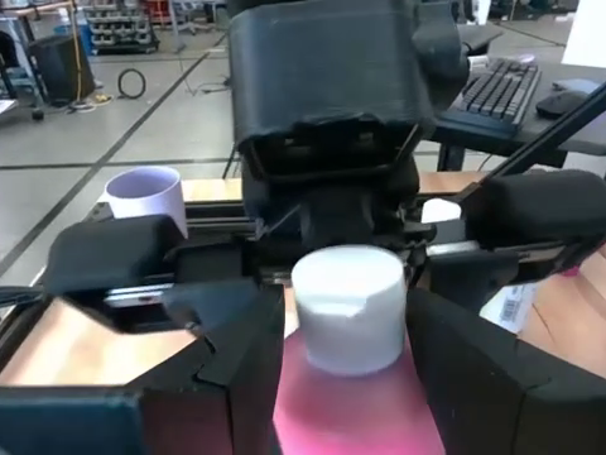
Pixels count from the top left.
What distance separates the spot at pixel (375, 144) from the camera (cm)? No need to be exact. About 11 cm.
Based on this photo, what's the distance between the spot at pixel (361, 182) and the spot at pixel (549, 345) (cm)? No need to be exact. About 36 cm.
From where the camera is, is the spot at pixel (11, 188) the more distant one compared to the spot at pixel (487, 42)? Yes.
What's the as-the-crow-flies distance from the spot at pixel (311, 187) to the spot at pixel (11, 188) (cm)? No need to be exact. About 300 cm.
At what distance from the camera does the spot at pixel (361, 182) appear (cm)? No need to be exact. About 14 cm.
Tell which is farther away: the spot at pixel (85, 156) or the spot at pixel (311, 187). The spot at pixel (85, 156).
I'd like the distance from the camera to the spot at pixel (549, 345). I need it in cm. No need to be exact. About 39 cm.
